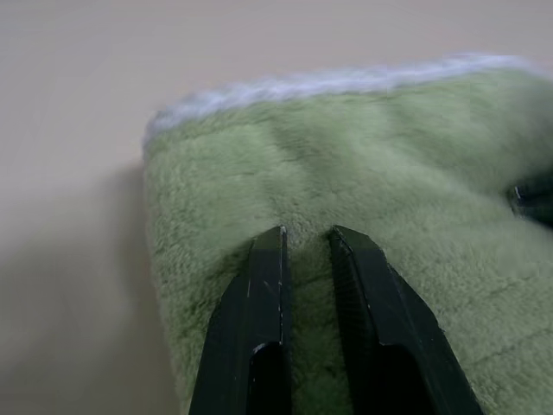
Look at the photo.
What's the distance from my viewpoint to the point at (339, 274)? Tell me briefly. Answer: 9 centimeters from the camera.
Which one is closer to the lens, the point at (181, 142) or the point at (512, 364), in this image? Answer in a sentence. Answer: The point at (512, 364) sits closer.
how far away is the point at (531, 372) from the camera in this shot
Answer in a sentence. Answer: It's about 8 centimeters away.
